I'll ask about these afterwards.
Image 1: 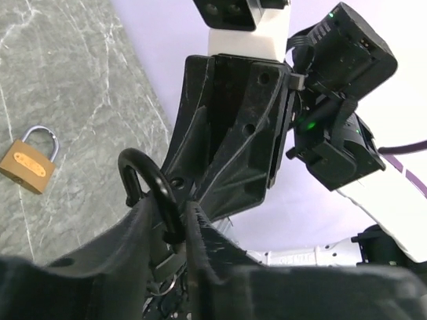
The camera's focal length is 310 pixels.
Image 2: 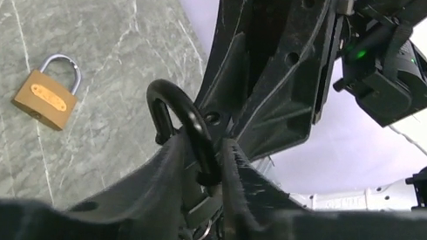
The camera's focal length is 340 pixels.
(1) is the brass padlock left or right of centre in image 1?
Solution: left
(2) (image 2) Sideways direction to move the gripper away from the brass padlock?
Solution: right
